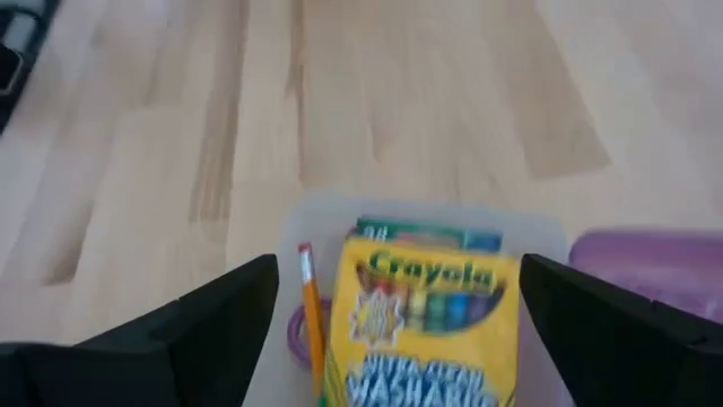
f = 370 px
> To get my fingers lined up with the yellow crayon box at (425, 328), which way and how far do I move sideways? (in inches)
0.5 in right
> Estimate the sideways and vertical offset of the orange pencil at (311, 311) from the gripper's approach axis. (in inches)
1.4 in left, 2.0 in down
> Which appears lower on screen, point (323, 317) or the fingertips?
point (323, 317)
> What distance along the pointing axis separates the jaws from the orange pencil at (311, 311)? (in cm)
4.6 cm
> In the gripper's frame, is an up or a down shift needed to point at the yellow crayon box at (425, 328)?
down
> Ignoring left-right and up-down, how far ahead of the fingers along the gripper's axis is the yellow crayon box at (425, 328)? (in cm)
2.1 cm
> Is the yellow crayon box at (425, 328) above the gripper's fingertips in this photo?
no
